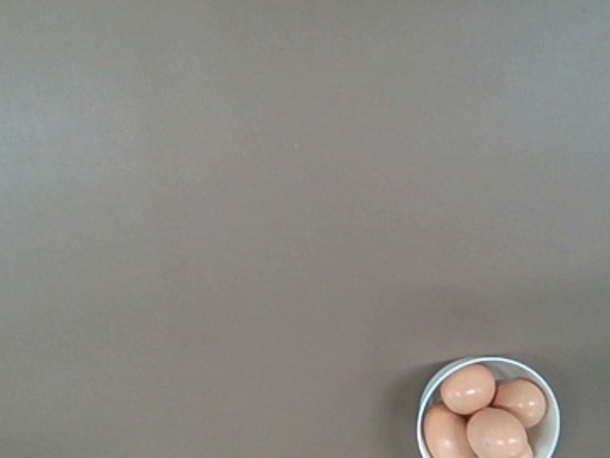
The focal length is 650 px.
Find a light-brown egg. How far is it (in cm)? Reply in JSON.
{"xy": [520, 398], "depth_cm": 53.2}
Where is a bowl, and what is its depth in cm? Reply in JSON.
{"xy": [505, 369], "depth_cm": 55.3}
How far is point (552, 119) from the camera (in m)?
0.551
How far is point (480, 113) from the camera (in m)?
0.549
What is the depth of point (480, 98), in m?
0.547
